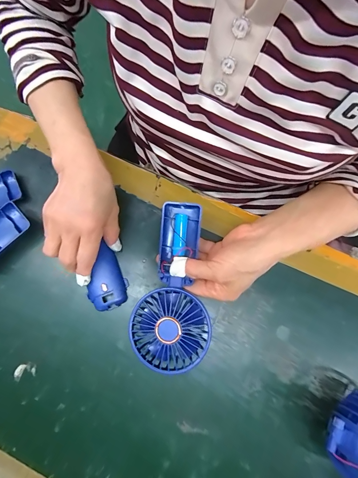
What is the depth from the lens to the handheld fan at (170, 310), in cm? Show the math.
Edges: (170, 202), (169, 374)
Real span across the line of sight ≈ 19.1 cm
Span in the image = √((170 - 169)² + (374 - 202)²) = 172 px
Focal length ≈ 270 px
Distance from the camera = focal length · real span / span in the image = 270 · 19.1 / 172 = 30.0 cm
